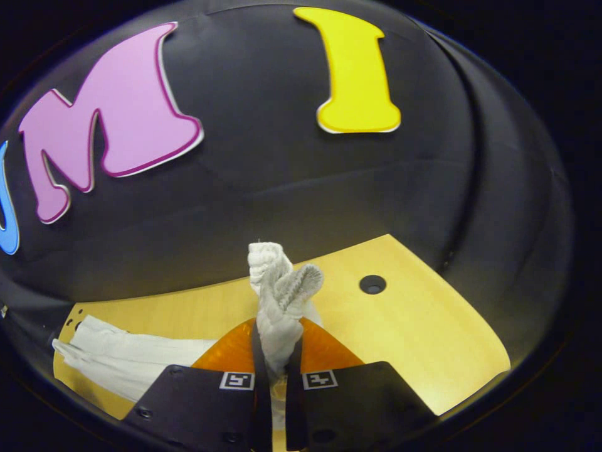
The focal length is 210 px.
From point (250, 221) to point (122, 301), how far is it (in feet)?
1.545

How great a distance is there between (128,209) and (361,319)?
50.5 cm

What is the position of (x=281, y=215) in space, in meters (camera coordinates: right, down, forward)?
(-0.039, -0.024, 0.408)

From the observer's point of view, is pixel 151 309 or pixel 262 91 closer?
pixel 262 91

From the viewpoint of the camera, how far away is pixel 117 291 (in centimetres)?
34.9

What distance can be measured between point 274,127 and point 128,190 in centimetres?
29.7

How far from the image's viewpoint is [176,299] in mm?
389

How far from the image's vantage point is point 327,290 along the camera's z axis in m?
0.400

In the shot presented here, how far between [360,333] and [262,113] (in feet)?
1.453

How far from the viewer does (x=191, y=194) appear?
0.323 m

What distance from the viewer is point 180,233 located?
35.7 centimetres

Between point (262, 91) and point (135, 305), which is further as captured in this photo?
point (135, 305)

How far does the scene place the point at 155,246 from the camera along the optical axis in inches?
13.80

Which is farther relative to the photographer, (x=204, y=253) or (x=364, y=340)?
(x=204, y=253)

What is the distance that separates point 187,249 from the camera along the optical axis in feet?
1.247

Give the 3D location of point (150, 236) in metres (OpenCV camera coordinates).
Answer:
(-0.314, 0.023, 0.335)

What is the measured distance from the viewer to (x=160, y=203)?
307 mm

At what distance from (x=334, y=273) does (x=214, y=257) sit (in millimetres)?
277

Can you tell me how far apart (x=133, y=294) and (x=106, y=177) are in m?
0.359

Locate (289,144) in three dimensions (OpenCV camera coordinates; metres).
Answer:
(-0.016, -0.160, 0.324)

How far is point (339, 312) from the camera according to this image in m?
0.339
